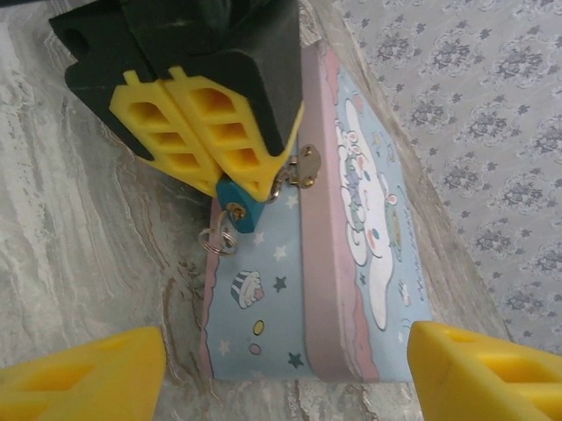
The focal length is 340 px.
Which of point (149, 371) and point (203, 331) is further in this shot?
point (203, 331)

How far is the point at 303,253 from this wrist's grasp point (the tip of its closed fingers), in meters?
0.053

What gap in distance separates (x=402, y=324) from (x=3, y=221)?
187 millimetres

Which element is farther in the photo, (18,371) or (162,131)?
(162,131)

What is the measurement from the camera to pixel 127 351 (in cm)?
7.6

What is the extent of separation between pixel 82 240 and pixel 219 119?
11.0 centimetres

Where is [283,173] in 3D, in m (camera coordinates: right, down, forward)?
(0.000, -0.017, 0.155)

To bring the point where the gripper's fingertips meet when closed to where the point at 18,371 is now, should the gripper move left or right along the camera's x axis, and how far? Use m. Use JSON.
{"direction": "left", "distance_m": 0.054}

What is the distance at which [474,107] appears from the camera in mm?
501

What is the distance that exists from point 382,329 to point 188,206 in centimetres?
12.9

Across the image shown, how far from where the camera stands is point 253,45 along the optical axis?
0.250 ft

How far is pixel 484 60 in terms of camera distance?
1.558ft

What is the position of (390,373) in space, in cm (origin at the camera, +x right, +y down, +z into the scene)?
(4.6, 7.0, 14.6)

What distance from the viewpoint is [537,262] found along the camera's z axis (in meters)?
0.527

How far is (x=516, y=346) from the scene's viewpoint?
2.90 inches

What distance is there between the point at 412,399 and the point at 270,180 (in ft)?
0.920

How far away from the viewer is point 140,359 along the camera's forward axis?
81 millimetres

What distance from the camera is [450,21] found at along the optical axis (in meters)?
0.481

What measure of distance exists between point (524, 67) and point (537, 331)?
41.8 centimetres

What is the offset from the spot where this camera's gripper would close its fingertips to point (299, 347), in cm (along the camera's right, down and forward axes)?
(0.6, 1.8, 4.0)

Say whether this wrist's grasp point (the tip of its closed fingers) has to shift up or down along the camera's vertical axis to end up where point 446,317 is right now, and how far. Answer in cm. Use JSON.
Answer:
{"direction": "down", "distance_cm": 9.2}

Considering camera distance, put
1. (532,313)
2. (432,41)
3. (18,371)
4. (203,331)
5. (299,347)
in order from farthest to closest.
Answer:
(532,313)
(432,41)
(203,331)
(299,347)
(18,371)

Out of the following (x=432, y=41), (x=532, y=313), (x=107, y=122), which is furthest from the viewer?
(x=532, y=313)

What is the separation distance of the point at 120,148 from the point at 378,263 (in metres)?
0.151

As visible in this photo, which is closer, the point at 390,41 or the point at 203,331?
the point at 203,331

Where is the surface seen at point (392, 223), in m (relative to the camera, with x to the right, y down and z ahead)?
(0.065, 0.007, 0.202)

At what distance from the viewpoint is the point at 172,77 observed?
0.263 ft
